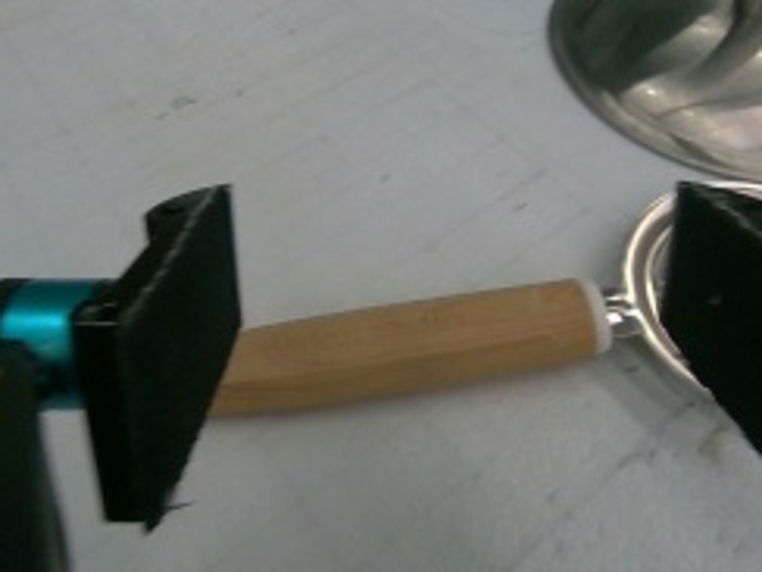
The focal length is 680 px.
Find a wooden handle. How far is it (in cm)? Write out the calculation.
Position in the image: (391, 351)
Edges: (399, 303), (414, 389)
Apparent size = sqrt((414 - 399)^2 + (389 - 303)^2) = 87 px
Actual size ≈ 2.1 cm
Distance from the camera = focal length * actual size / apparent size = 680 * 2.1 / 87 = 16.4 cm
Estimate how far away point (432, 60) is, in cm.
26.0
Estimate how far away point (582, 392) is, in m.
0.172
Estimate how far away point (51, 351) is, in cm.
7.2
